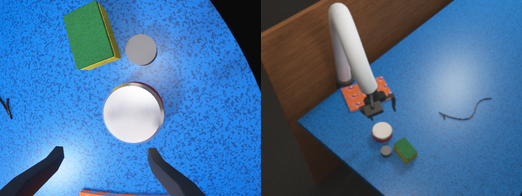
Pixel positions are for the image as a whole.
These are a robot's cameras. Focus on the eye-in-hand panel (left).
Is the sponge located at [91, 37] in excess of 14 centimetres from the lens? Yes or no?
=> yes
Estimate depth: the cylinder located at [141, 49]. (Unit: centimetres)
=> 22.2 centimetres
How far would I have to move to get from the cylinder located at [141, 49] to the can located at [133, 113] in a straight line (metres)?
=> 0.083 metres
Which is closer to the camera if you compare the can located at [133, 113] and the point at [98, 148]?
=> the can located at [133, 113]
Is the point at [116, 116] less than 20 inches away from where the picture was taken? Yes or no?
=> yes
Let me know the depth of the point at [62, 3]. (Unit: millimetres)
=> 257 millimetres
